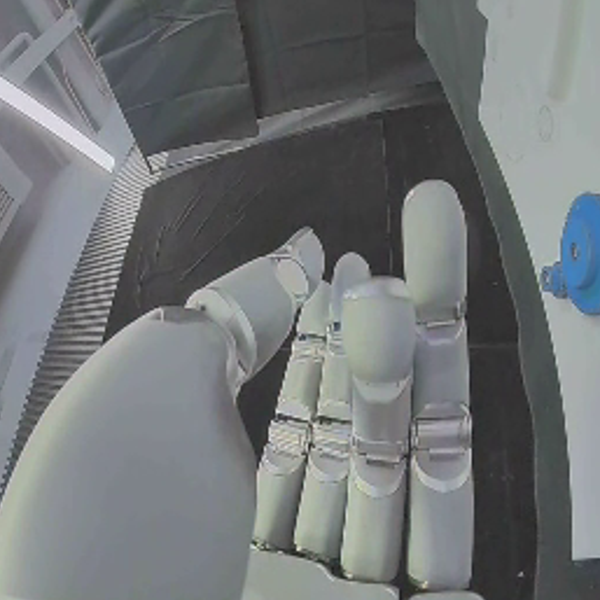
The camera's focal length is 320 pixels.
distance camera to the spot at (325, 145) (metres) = 1.090
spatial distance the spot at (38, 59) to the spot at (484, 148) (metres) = 2.195
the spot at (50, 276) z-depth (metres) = 1.251
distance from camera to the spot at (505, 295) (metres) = 0.733
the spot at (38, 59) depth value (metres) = 1.297
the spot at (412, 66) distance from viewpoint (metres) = 1.031
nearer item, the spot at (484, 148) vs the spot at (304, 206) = spot at (484, 148)
